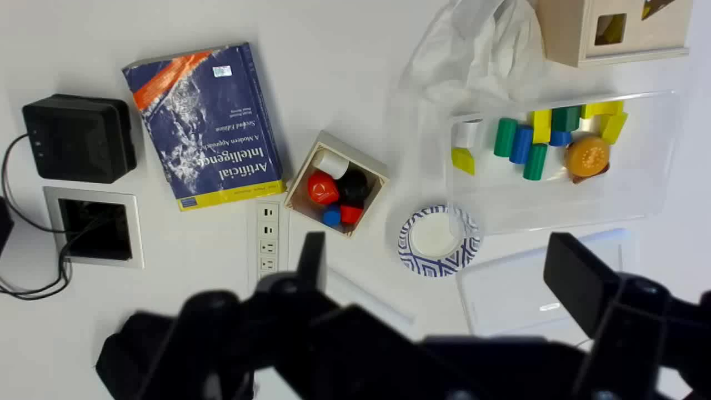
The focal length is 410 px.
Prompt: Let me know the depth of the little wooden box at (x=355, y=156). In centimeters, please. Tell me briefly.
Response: The range from the camera to the little wooden box at (x=355, y=156) is 69.0 cm.

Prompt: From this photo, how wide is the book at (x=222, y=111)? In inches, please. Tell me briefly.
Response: In reality, the book at (x=222, y=111) is 7.5 in wide.

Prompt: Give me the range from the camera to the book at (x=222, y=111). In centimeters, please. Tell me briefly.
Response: The book at (x=222, y=111) is at a depth of 63.9 cm.

